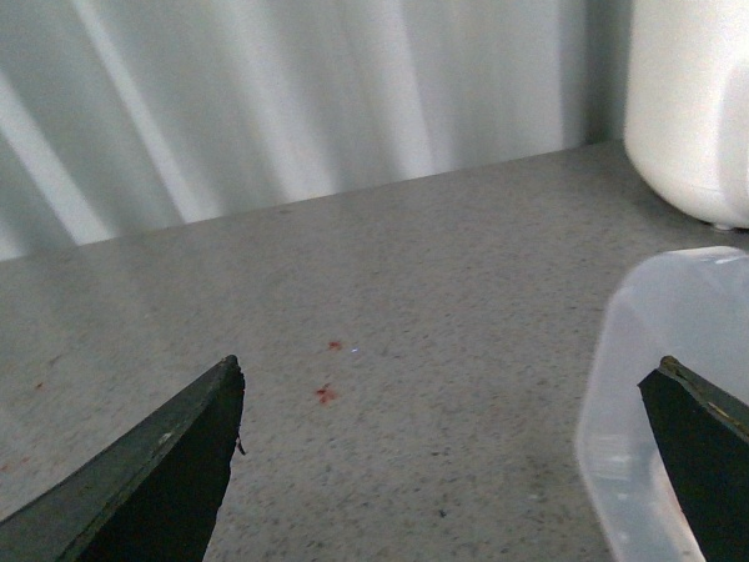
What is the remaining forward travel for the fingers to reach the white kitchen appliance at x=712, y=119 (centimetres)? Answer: 25.2 centimetres
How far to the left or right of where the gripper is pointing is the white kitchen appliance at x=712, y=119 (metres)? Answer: Right 0.197 metres
